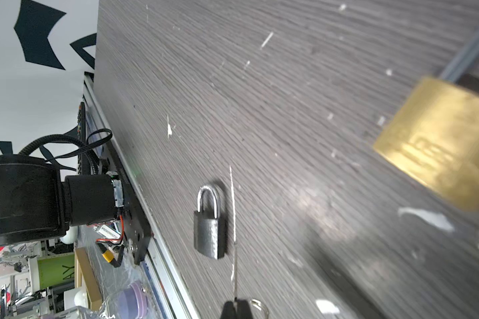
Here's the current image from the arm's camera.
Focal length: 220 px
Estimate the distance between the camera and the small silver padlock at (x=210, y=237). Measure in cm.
16.4
